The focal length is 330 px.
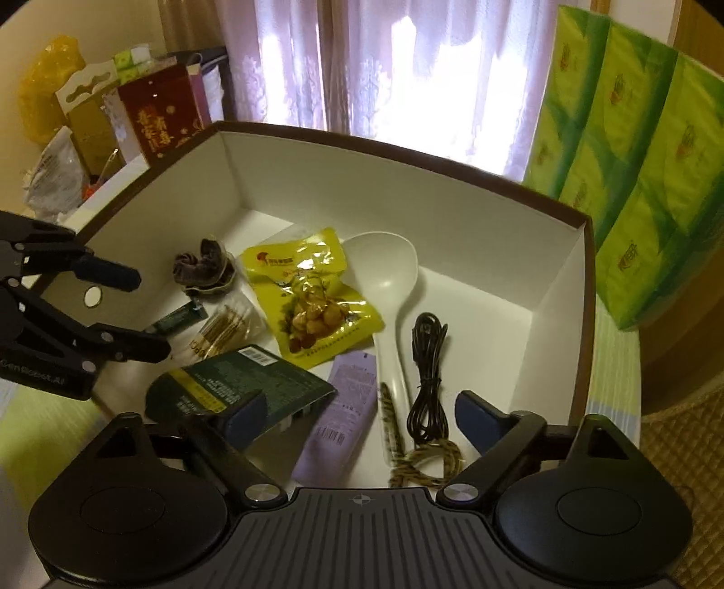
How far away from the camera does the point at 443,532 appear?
4.6 centimetres

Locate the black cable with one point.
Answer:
(425, 362)

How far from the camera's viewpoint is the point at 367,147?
239mm

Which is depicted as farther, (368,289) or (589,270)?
(368,289)

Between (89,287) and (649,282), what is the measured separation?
0.486 meters

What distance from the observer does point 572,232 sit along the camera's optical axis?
0.201 m

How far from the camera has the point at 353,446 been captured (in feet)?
0.672

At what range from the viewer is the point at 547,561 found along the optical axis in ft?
0.115

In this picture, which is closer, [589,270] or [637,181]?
[589,270]

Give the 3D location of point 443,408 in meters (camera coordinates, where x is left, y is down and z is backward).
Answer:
(-0.057, 0.067, -0.227)

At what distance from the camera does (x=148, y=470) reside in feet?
0.181

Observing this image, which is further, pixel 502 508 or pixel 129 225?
pixel 129 225

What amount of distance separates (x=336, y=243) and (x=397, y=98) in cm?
114.9

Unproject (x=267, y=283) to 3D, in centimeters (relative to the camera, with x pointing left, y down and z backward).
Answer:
(7.6, -2.3, -26.2)

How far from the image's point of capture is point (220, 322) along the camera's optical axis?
249mm

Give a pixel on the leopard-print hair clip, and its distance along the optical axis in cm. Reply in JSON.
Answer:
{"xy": [420, 457], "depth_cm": 20.4}

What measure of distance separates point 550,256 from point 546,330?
0.186 ft

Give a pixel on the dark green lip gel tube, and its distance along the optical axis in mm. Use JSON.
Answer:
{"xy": [178, 317], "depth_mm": 275}

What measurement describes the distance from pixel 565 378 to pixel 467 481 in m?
0.123

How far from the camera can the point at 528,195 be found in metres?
0.206
